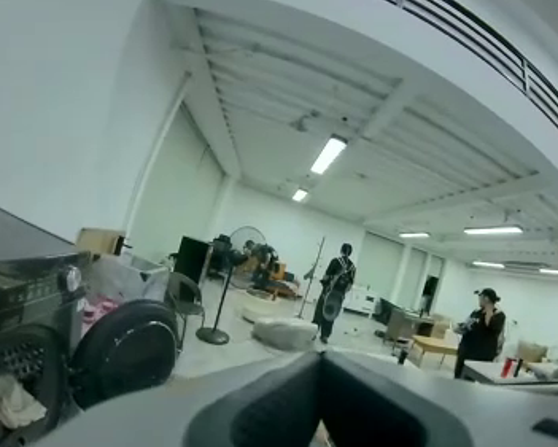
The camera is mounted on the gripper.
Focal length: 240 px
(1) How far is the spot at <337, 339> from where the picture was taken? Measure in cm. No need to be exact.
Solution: 359cm
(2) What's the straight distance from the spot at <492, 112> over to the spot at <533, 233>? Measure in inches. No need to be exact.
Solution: 140in
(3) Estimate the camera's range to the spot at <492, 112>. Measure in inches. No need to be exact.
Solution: 47in
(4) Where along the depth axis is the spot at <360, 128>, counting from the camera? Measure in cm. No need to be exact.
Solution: 251cm
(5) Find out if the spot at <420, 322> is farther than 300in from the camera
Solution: no
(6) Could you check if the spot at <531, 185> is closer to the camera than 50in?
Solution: no
